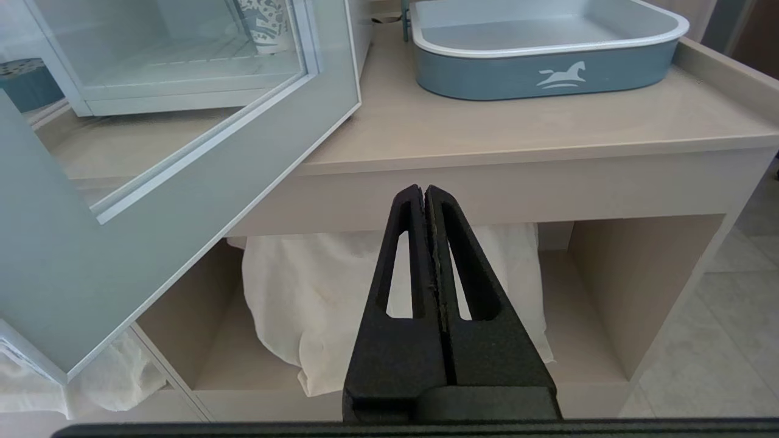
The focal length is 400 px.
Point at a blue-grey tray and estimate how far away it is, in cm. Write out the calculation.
Location: (535, 67)
Edges: (412, 50), (675, 50)
Apparent size = 675 - 412 = 263 px
Real size: about 31.5 cm
Depth = focal length * real size / apparent size = 400 * 31.5 / 263 = 47.9 cm
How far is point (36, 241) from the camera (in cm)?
18.9
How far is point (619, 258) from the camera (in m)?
0.709
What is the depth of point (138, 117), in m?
0.531
